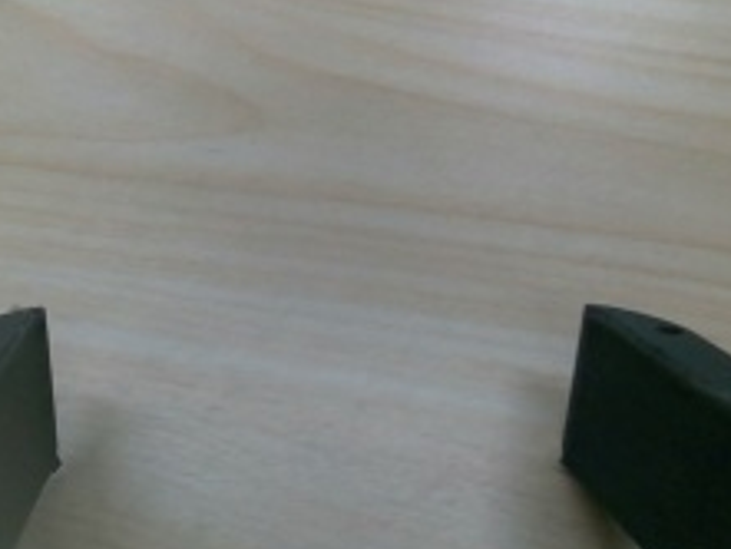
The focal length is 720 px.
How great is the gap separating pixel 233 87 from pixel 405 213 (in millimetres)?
43

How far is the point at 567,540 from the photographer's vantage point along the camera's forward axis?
10.7 cm

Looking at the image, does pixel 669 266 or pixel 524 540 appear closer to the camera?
pixel 524 540

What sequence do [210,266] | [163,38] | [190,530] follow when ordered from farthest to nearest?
[163,38] > [210,266] > [190,530]

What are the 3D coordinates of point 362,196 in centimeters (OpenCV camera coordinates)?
(-0.1, -1.4, 13.2)

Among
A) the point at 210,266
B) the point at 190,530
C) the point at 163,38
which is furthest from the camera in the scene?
the point at 163,38

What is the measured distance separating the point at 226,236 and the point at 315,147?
0.025m

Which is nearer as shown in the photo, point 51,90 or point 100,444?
point 100,444

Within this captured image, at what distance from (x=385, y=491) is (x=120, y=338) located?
4.8cm

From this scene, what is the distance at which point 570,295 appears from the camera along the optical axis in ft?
0.413

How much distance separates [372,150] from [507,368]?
0.155 ft

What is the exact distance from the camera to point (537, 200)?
0.135 meters

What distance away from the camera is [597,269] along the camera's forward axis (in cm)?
12.9

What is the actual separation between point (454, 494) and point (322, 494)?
0.064 feet

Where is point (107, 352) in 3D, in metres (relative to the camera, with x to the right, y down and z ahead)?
(-0.042, 0.013, 0.112)

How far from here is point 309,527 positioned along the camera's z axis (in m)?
0.103

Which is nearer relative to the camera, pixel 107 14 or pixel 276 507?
pixel 276 507

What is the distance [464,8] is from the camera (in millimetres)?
156

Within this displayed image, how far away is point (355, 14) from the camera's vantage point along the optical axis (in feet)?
0.501

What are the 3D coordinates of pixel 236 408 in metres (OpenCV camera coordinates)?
(-0.020, 0.021, 0.110)

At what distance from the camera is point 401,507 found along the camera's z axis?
0.348ft

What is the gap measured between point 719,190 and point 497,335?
51 mm

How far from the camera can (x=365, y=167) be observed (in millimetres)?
135
